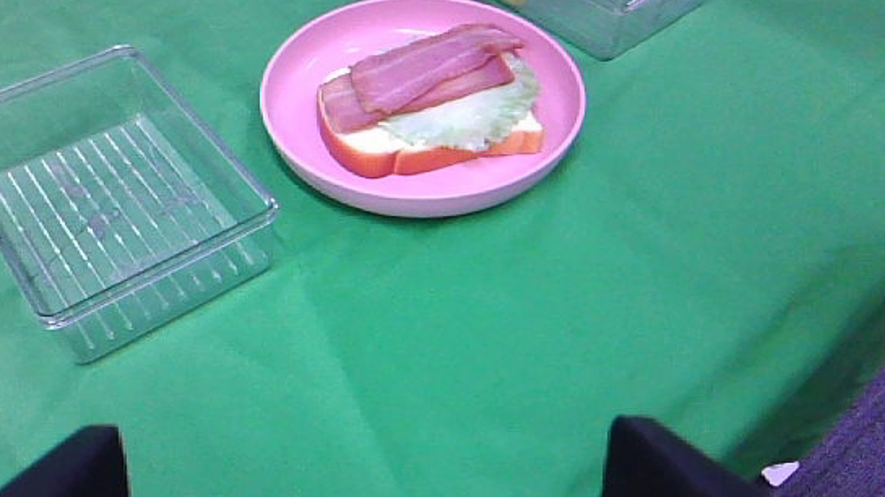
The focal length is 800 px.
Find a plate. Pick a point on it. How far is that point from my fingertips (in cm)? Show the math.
Where the fingertips would meet: pixel (361, 477), depth ~ 12.1 cm
Plate: pixel (367, 26), depth ~ 58.5 cm
Ahead = object depth - fingertip depth = 58.5 - 12.1 = 46.4 cm
Right of the fingertips ~ 0.4 cm
Down from the fingertips ~ -20.6 cm
Distance = sqrt(ahead**2 + right**2 + down**2) = sqrt(46.4**2 + 0.4**2 + (-20.6)**2) = 50.8 cm
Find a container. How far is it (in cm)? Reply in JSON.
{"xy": [122, 213], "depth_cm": 49.6}
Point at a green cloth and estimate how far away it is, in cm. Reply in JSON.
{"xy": [362, 439], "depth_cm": 39.5}
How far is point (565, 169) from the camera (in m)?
0.516
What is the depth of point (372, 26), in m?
0.586
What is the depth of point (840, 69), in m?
0.577
